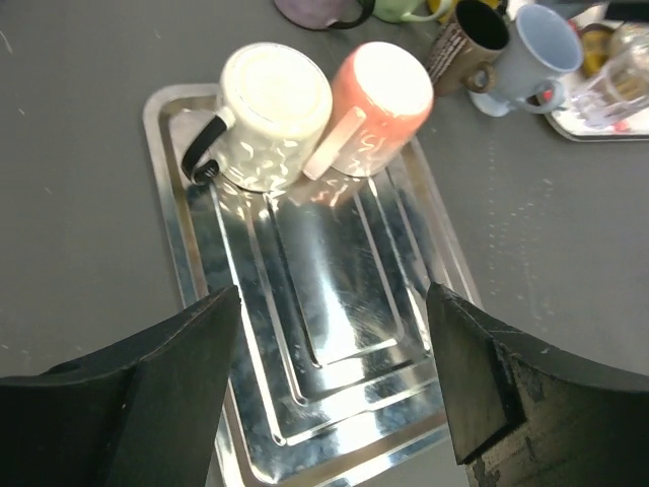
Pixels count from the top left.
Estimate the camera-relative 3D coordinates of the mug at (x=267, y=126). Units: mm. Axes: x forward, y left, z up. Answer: [268, 42, 80]
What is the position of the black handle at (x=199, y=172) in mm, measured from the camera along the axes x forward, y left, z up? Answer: [305, 101, 55]
